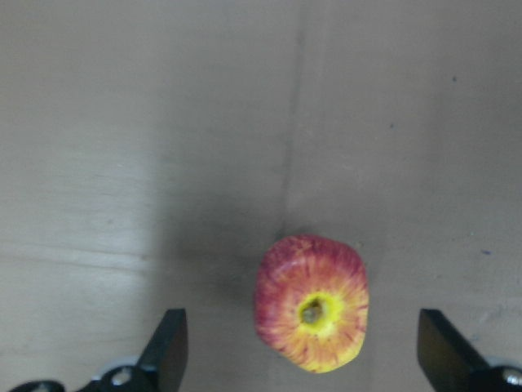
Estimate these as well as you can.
> Estimate the apple's real width, not how big it looks in the image. [mm]
55 mm
> Could you estimate how far the apple is from the camera? [mm]
183 mm
